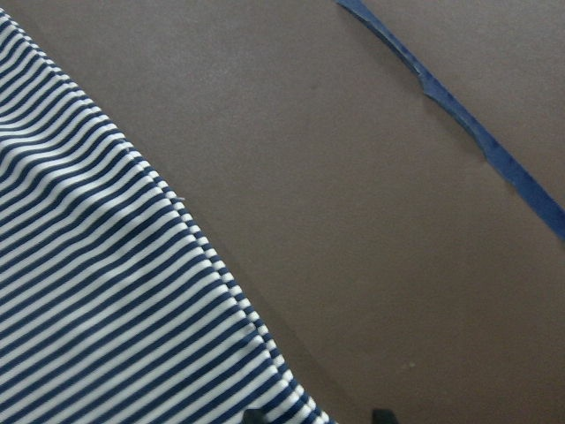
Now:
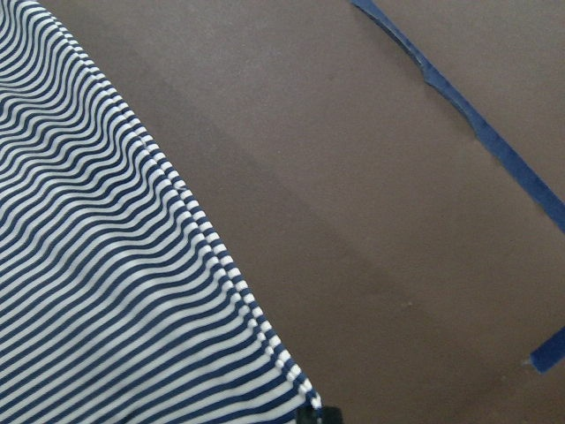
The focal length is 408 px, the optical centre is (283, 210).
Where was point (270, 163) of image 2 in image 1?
[239, 187]
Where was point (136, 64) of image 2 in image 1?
[79, 65]
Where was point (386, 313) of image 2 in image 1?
[383, 378]
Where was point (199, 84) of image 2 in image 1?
[155, 90]
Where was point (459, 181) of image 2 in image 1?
[468, 211]
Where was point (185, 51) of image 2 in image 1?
[140, 51]
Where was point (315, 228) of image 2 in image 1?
[294, 268]
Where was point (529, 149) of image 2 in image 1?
[548, 175]
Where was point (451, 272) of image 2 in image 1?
[462, 325]
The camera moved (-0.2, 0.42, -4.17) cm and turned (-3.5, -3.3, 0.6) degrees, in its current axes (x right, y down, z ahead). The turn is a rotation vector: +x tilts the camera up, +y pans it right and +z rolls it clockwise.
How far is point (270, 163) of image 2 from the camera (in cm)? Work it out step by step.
Match in image 1: (239, 187)
Lens distortion: small
Corrected for the turn = (239, 187) rotated by (3.5, 3.3, -0.6) degrees = (262, 162)
Parallax in x = 262 − 270 = -8 px, too small to triangulate
Depth ≈ 22.3 cm
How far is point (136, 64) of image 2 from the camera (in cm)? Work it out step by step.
Match in image 1: (79, 65)
Lens distortion: small
Corrected for the turn = (79, 65) rotated by (3.5, 3.3, -0.6) degrees = (102, 43)
Parallax in x = 102 − 136 = -34 px
Pixels from centre = 102 − 283 = -181 px
Depth = (focal length × move right − pixels from centre × move ahead) / parallax = (408 × (-0.2) − (-181) × (-4.17)) / (-34) = (-81.6 − 754.77) / (-34) = -836.37 / (-34) = 24.6 cm
